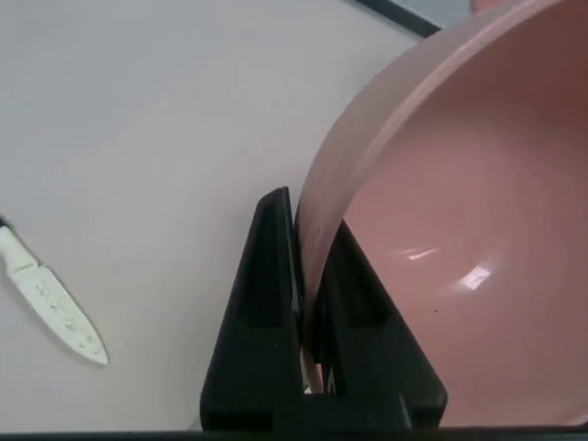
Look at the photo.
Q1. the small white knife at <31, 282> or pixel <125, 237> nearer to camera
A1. small white knife at <31, 282>

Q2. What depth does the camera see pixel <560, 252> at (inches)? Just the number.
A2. 6.2

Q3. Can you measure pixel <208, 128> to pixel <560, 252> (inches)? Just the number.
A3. 15.5

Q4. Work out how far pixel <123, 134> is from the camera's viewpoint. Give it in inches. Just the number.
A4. 17.2

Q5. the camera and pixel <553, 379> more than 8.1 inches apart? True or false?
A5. false

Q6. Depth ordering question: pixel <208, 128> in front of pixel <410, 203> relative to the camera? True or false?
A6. false

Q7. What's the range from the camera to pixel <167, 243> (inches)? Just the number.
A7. 14.4

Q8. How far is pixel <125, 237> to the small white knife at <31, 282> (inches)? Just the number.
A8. 3.3

